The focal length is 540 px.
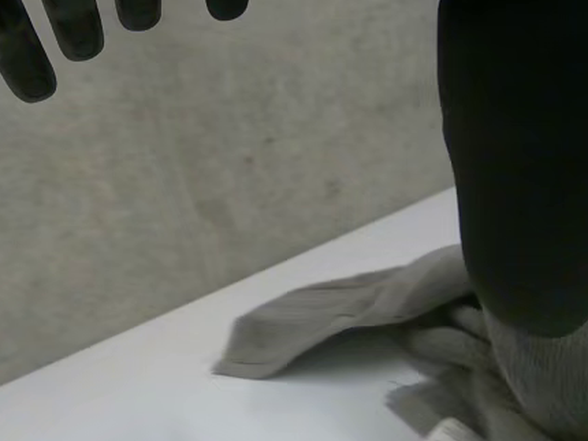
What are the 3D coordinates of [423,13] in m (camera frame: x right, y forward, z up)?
(0.191, 0.819, 0.309)

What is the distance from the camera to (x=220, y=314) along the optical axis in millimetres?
643

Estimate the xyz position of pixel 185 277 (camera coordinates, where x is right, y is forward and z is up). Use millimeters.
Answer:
(-143, 697, -75)

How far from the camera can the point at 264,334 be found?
1.651 feet

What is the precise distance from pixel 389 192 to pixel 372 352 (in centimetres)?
40.8

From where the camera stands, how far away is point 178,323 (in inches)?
25.30

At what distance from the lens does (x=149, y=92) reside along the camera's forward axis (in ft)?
2.113

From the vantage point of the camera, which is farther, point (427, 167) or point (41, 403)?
point (427, 167)

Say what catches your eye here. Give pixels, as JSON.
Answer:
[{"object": "towel", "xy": [353, 306]}]

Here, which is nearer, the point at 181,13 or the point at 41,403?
the point at 41,403

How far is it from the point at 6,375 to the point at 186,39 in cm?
46.3

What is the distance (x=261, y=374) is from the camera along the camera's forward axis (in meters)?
0.460

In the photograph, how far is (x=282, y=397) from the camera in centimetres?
43.5

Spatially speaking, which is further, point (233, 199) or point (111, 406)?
point (233, 199)

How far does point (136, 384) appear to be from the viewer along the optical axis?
0.525 meters

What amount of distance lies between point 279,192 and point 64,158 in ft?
0.937

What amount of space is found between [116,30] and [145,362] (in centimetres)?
38.4

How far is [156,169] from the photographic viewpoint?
66.1cm
